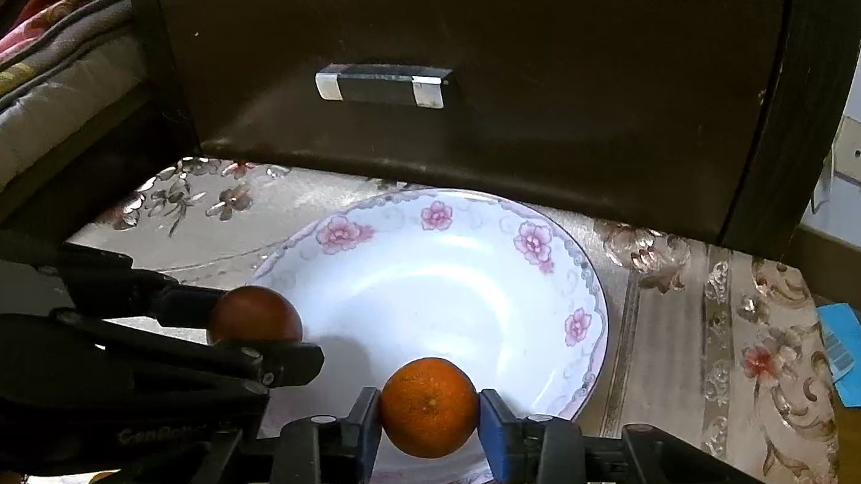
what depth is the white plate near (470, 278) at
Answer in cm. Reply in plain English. The range from the camera to the white plate near (470, 278) is 25 cm.
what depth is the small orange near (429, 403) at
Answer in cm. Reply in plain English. The range from the camera to the small orange near (429, 403) is 13 cm.
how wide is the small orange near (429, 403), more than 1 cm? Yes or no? Yes.
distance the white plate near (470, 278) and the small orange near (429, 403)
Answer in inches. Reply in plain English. A string stretched from the white plate near (470, 278) to the small orange near (429, 403) would measure 5 in.
